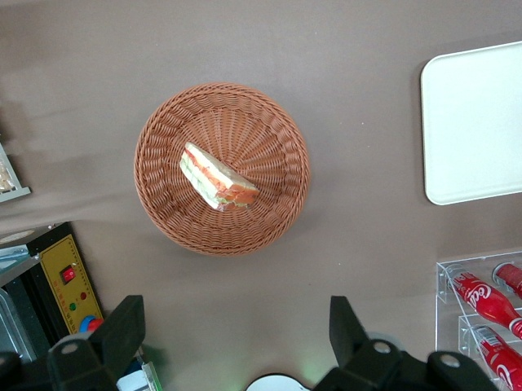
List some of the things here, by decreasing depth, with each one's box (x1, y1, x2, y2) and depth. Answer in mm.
clear plastic organizer: [436, 252, 522, 391], 665 mm
white tray: [421, 42, 522, 204], 554 mm
brown wicker basket: [135, 83, 310, 256], 552 mm
red Coca-Cola bottle: [446, 265, 522, 339], 524 mm
black and yellow machine: [0, 222, 103, 361], 507 mm
red Coca-Cola bottle: [471, 326, 522, 391], 483 mm
sandwich: [179, 143, 259, 211], 467 mm

